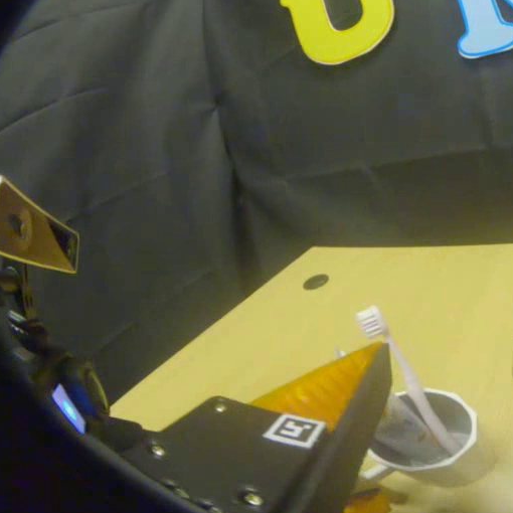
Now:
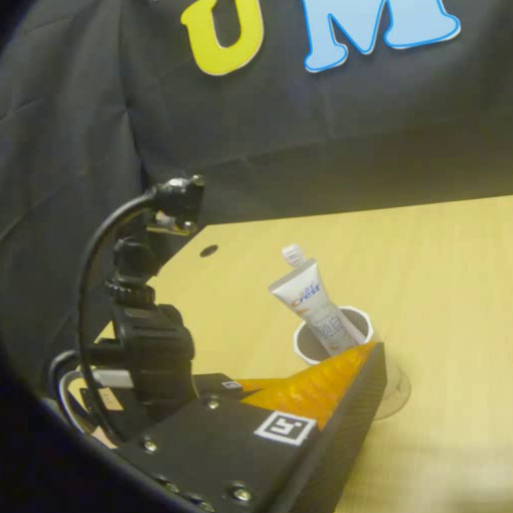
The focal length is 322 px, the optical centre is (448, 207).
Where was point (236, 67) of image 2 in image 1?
[358, 54]
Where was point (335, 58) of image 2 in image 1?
[503, 41]
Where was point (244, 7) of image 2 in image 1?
out of view
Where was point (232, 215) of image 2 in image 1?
[349, 239]
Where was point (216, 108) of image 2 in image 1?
[333, 103]
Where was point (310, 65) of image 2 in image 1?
[466, 50]
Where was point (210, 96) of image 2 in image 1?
[324, 88]
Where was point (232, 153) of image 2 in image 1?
[353, 160]
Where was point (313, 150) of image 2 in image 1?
[470, 160]
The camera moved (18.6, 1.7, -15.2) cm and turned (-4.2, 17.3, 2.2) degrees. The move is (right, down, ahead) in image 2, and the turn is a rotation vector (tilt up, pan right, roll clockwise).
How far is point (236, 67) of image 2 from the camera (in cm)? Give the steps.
Match in image 1: (358, 54)
Lens distortion: too large to triangulate
Depth by eye ≈ 62.7 cm
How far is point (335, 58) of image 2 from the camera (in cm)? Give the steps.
Match in image 1: (503, 41)
Lens distortion: too large to triangulate
Depth by eye ≈ 60.0 cm
